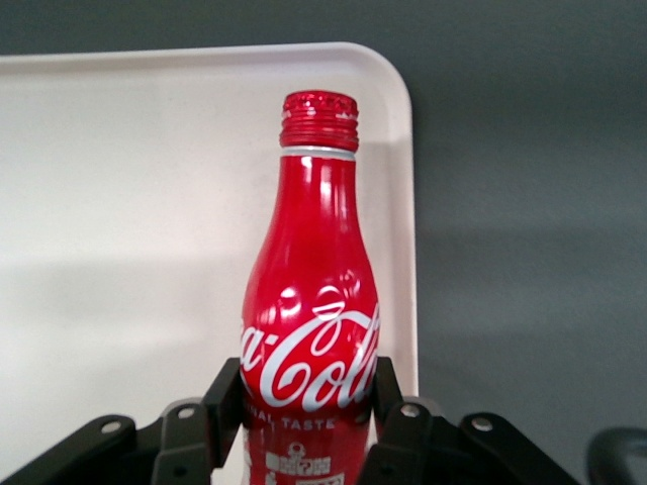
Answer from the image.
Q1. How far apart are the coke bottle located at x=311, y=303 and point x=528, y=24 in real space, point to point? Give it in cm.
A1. 20 centimetres

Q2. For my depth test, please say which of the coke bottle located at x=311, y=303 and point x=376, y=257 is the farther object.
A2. point x=376, y=257

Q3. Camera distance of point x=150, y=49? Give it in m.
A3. 0.20 metres

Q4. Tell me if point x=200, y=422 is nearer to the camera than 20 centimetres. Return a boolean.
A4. true

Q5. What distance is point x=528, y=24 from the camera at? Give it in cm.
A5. 20 centimetres

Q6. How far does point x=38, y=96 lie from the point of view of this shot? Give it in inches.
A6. 8 inches

